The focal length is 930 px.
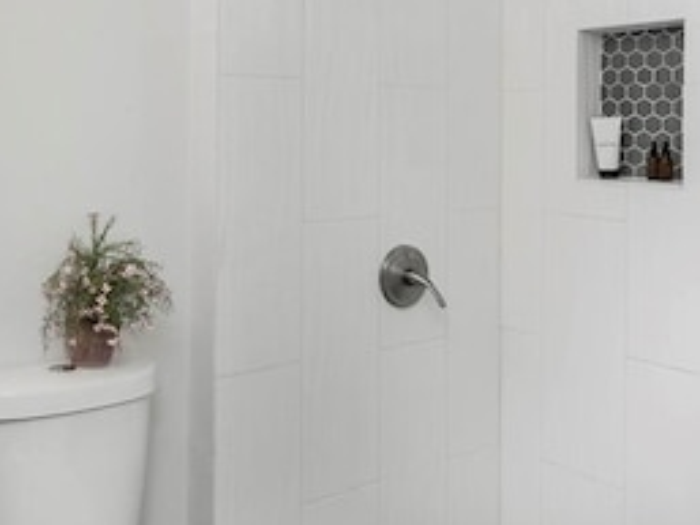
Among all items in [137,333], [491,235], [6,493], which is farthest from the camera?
[491,235]

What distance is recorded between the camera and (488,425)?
2706 mm

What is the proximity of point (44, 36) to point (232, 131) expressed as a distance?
46 centimetres

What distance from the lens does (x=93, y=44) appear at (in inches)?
77.6

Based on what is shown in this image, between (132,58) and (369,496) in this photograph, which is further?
(369,496)

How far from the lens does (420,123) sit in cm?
245

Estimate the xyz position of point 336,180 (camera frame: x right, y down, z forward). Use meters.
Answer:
(-0.04, -0.20, 2.28)

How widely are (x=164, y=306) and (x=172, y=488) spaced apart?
436mm

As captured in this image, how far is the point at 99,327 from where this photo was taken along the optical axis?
187 cm

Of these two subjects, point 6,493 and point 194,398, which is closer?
point 6,493

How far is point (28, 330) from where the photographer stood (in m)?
1.93

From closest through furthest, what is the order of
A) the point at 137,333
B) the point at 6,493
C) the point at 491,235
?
the point at 6,493
the point at 137,333
the point at 491,235

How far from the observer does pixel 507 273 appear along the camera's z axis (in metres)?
2.69

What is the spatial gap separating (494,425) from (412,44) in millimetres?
1108

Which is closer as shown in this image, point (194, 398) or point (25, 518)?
point (25, 518)

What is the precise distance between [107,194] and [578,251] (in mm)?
1244

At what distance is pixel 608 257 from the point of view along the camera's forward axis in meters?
2.44

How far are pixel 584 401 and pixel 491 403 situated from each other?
0.28 m

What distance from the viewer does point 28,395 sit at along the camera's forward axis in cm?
174

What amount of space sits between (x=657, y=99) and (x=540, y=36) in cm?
36

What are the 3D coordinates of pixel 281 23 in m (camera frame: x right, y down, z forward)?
(-0.16, -0.56, 2.15)

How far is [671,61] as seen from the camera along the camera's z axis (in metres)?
2.38

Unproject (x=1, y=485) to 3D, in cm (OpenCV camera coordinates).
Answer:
(-67, 43, 175)
